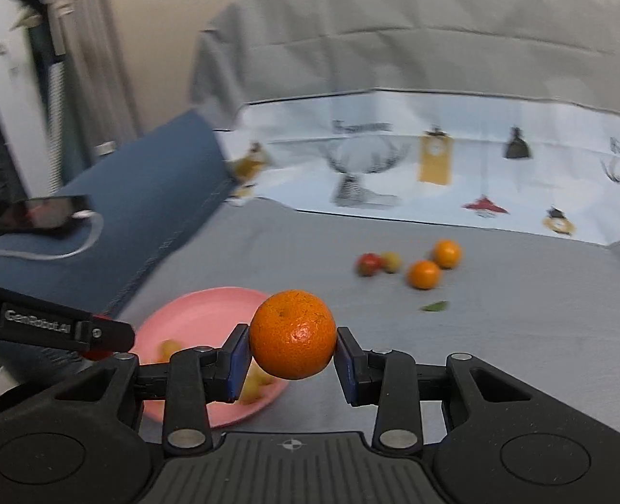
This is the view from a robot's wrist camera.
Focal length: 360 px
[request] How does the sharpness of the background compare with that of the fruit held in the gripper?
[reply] The background looks blurrier than the held fruit.
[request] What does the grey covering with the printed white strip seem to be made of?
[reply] Fabric or cloth
[request] does the camera sit more than 100 cm from the spot at [234, 248]
(Y/N)
[reply] N
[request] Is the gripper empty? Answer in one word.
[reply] No
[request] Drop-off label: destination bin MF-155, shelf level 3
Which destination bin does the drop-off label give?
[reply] The label gives destination bin MF-155.
